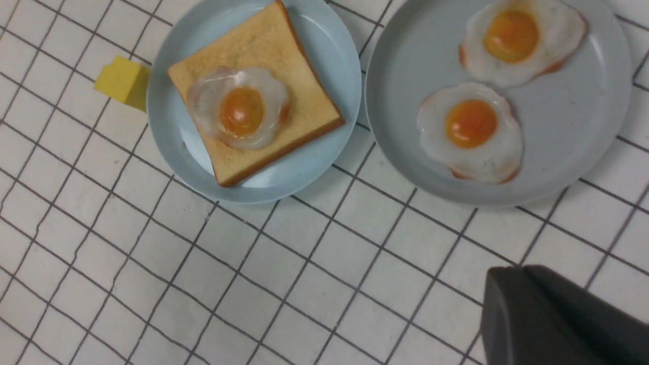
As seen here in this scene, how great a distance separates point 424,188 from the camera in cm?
34.8

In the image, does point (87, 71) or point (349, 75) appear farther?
point (87, 71)

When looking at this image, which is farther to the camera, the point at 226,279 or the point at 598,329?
the point at 226,279

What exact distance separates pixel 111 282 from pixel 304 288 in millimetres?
180

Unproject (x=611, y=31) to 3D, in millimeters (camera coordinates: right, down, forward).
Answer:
(197, -114, 328)

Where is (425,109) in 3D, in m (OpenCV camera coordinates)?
(0.072, -0.064, 0.364)

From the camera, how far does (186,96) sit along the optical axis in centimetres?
39.0

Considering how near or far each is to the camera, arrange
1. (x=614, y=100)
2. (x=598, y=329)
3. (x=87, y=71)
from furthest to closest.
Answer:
(x=87, y=71), (x=614, y=100), (x=598, y=329)

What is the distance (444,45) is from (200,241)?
26.3 centimetres

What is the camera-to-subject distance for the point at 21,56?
459 mm

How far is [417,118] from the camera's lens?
1.206 ft

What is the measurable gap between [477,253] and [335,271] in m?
0.11

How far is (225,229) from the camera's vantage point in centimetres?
40.0

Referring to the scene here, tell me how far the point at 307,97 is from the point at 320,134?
3.1 cm

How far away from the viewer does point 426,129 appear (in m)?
0.36

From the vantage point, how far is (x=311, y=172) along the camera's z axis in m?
0.38

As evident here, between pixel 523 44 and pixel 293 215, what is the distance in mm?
223

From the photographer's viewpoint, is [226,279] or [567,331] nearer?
[567,331]

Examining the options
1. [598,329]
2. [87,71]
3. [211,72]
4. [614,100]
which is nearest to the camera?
[598,329]

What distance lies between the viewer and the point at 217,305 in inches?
15.56

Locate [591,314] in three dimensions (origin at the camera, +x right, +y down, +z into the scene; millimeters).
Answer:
(49, 24, 89)

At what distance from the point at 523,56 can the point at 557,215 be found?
0.12 metres

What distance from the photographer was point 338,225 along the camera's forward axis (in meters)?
0.38
